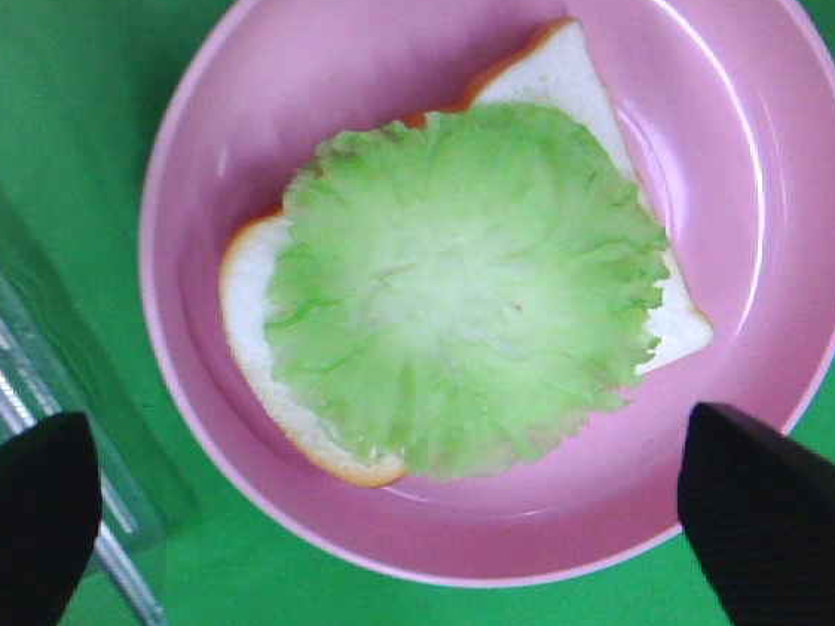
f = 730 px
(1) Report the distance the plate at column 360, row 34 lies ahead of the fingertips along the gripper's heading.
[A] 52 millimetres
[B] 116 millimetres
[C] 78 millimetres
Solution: [B]
